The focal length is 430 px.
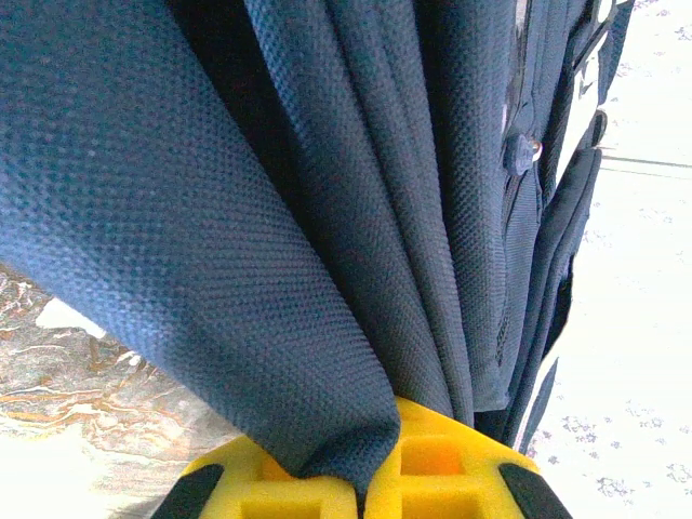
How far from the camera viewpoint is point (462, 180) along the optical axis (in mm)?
95

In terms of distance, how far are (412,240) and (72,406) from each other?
134 mm

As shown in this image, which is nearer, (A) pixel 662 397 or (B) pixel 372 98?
(B) pixel 372 98

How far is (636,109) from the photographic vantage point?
58.3cm

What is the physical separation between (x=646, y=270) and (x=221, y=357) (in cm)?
75.5

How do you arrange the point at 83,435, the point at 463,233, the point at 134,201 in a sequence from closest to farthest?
the point at 134,201, the point at 463,233, the point at 83,435

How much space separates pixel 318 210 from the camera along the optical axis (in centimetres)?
7.3

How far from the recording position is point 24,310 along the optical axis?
0.411ft

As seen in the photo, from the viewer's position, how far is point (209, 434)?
0.20 meters

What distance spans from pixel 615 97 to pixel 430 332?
0.65 m

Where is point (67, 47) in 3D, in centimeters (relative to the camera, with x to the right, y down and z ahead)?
(-2.8, -2.2, 4.3)

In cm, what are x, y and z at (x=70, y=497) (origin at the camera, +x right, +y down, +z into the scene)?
(-9.8, 8.6, 15.2)

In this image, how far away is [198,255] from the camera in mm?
53

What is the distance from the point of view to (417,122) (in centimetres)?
7.7

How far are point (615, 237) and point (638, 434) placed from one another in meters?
0.29

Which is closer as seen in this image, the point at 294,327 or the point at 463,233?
the point at 294,327

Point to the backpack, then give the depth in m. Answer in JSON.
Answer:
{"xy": [324, 217], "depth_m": 0.073}

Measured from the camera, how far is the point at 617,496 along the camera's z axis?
57.7 cm

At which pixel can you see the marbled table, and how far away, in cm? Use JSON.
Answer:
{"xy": [88, 423], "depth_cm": 14.9}

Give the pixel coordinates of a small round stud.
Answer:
(522, 151)
